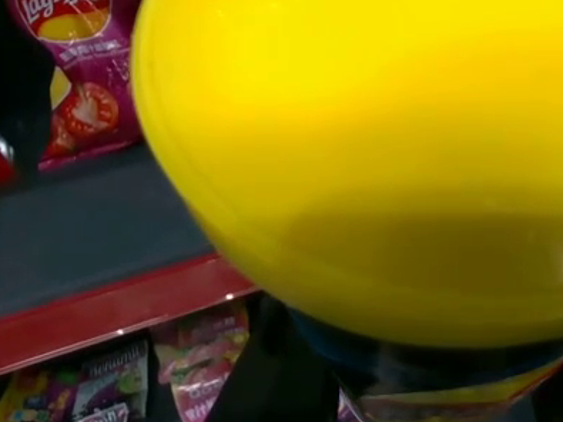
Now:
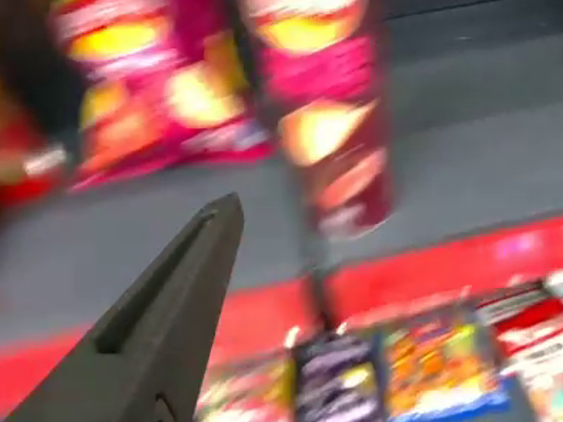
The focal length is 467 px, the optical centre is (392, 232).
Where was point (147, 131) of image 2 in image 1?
[102, 116]
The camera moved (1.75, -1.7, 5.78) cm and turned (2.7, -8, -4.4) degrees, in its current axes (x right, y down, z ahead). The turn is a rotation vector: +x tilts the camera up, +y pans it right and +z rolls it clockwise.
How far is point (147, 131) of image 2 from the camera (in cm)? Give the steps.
Match in image 1: (102, 116)
Lens distortion: small
Corrected for the turn = (102, 116) rotated by (-2.7, 8, 4.4) degrees = (196, 129)
Parallax in x = 196 - 147 = 49 px
Pixels from centre = 196 - 392 = -196 px
Depth = (focal length * move right - pixels from centre * move ahead) / parallax = (467 * 1.75 - (-196) * 5.78) / 49 = (817.25 - (-1132.88)) / 49 = 1950.13 / 49 = 39.8 cm
